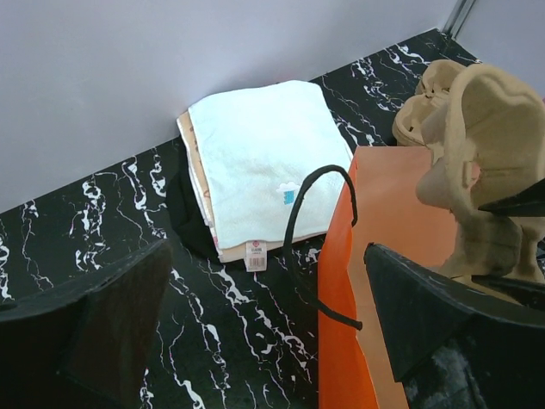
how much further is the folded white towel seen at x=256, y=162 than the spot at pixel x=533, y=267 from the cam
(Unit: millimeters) 339 millimeters
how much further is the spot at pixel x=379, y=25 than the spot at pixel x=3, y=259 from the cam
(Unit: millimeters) 180 millimeters
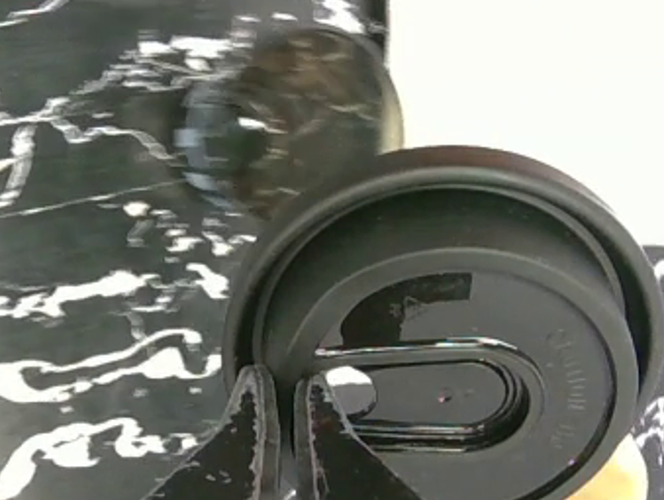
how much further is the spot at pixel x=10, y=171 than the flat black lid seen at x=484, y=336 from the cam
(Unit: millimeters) 198 millimeters
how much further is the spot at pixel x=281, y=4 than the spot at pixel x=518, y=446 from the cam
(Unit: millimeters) 240 millimeters
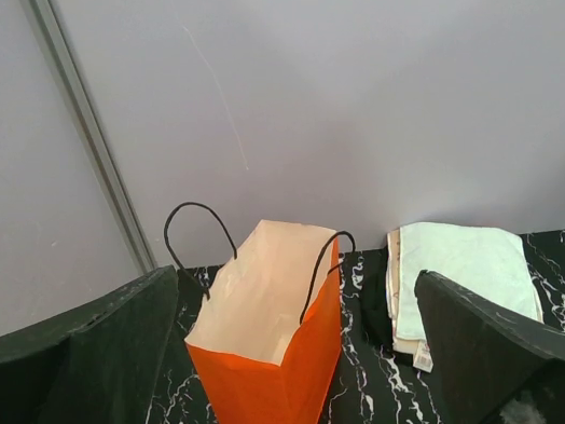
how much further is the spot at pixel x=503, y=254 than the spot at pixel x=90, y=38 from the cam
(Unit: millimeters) 160 millimeters
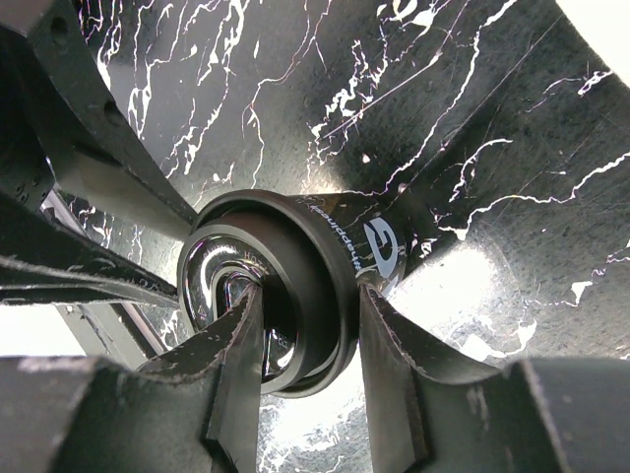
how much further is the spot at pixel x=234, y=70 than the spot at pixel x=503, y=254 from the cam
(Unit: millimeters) 66 millimeters
